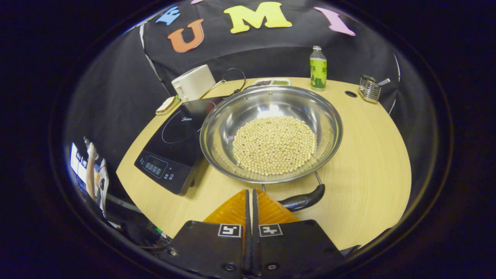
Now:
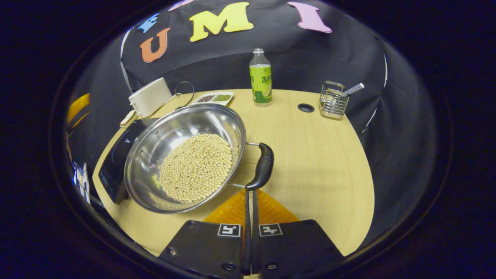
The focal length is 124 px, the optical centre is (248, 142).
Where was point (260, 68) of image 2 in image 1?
[320, 61]
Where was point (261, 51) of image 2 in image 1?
[319, 48]
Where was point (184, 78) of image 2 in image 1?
[228, 67]
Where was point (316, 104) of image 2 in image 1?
[357, 92]
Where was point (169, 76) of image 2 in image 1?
[210, 64]
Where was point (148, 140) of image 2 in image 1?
[230, 112]
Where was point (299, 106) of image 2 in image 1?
[345, 92]
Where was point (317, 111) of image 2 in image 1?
[359, 96]
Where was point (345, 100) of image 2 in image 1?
[378, 89]
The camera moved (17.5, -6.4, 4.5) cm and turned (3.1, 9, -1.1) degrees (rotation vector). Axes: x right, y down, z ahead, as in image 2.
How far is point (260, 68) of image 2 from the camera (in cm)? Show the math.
Same point in image 1: (320, 61)
Lens distortion: too large to triangulate
Depth by eye ≈ 29.9 cm
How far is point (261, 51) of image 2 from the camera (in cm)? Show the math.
Same point in image 1: (319, 48)
Lens distortion: too large to triangulate
Depth by eye ≈ 26.8 cm
